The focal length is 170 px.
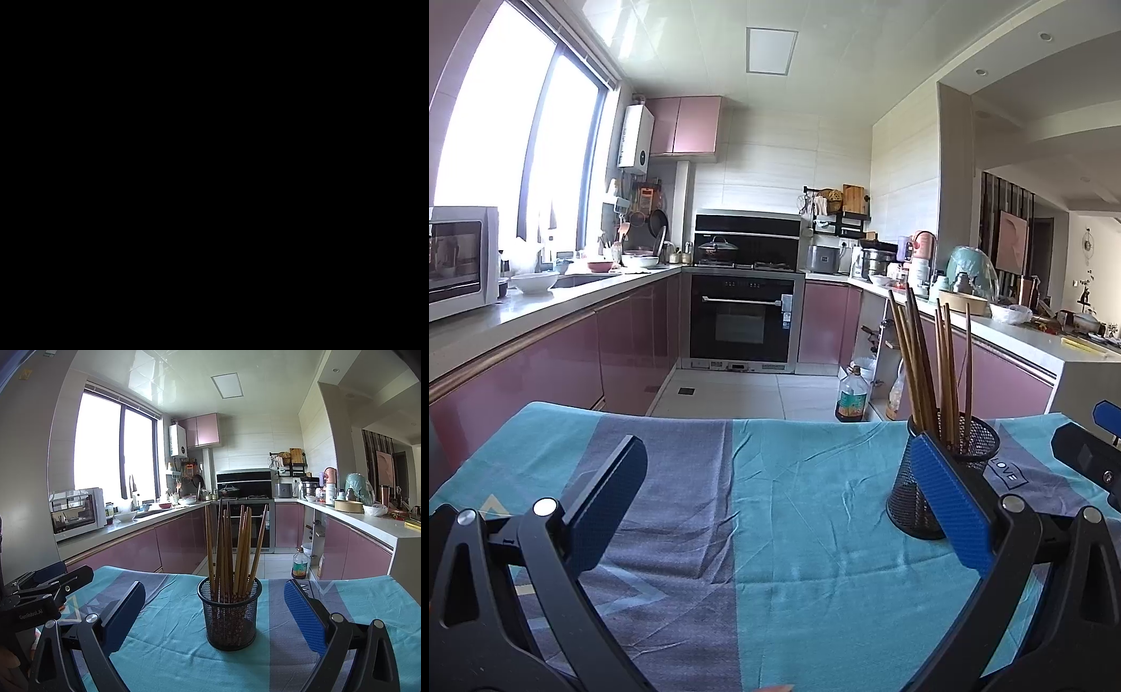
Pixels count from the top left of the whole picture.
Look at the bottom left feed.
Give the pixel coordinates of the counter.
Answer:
(362, 520)

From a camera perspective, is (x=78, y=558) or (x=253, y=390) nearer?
(x=78, y=558)

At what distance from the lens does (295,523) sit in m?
2.145

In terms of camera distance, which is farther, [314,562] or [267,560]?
[267,560]

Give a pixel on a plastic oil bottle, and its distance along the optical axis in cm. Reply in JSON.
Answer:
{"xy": [300, 564], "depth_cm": 152.3}

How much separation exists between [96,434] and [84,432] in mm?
153

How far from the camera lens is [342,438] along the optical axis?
120.6cm

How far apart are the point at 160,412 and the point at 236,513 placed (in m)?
1.913

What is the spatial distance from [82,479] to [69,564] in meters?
1.022

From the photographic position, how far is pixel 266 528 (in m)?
2.278

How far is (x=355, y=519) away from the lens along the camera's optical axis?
0.621 m

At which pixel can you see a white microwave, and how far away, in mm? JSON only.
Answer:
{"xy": [76, 512], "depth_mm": 710}

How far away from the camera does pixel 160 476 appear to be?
236.6cm

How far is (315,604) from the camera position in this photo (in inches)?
2.92

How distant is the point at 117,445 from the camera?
157.2cm

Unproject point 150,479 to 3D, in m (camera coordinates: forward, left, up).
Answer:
(2.268, 0.840, 0.603)

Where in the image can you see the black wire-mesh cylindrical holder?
(230, 617)

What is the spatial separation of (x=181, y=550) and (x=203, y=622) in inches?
52.14

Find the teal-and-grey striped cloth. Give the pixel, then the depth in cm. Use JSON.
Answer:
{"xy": [171, 654], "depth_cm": 19.1}

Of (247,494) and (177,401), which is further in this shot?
(247,494)

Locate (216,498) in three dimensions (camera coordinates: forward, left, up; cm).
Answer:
(275.1, -10.0, 36.0)

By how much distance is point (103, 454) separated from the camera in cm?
140.5
